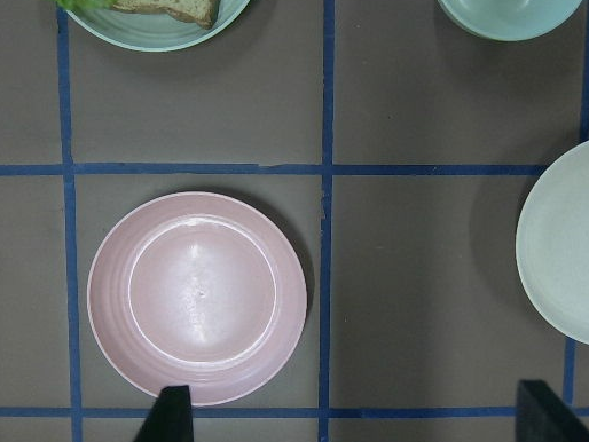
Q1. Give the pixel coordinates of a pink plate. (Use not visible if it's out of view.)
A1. x=197, y=297

